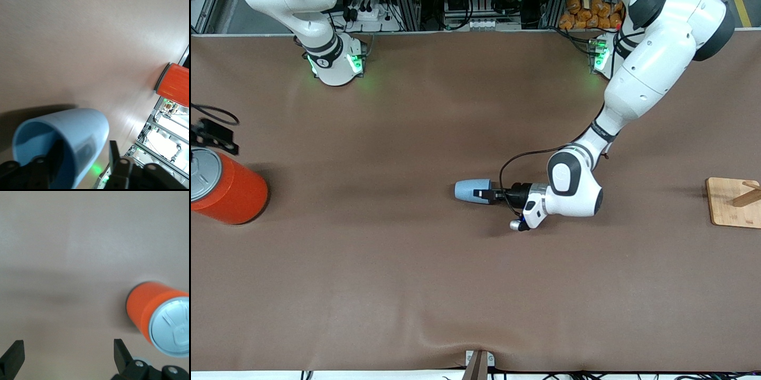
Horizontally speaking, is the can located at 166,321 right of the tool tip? yes
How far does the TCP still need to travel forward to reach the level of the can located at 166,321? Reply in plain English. The approach depth from the fingertips to the can located at 166,321 is about 222 millimeters.
